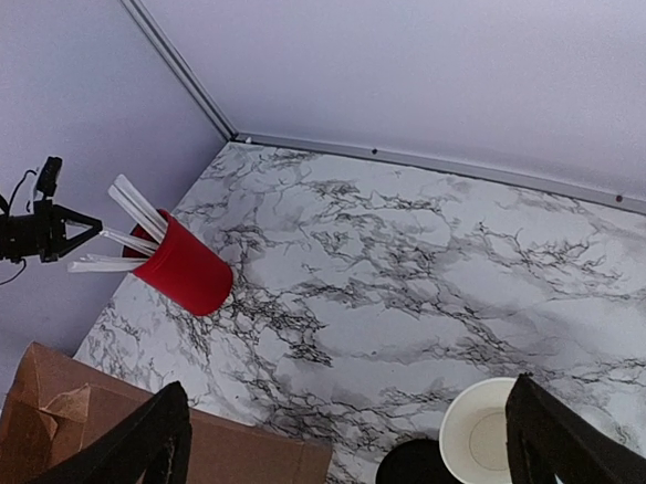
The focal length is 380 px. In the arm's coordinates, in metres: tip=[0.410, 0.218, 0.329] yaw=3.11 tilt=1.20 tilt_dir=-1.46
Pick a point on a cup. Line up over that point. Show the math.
Cup: at (472, 429)
Where the gripper would land: (451, 455)
Gap right in the picture ≈ 0.017 m
Gap up in the picture ≈ 0.020 m
Picture right, in the arm's axes = (cos(yaw), sin(yaw)) = (cos(3.11), sin(3.11)) = (-1.000, 0.032)
Picture up, in the arm's axes = (-sin(yaw), cos(yaw)) = (-0.032, -1.000)
Move = gap right × picture right + gap up × picture up = 0.017 × (-1.000, 0.032) + 0.020 × (-0.032, -1.000) = (-0.018, -0.019) m
Goal = tip + move = (0.410, 0.218) + (-0.018, -0.019) = (0.392, 0.199) m
Distance to move = √((-0.018)² + (-0.019)²) = 0.026 m
Lined up already (within 0.02 m)? 0.026 ≥ 0.02, so no
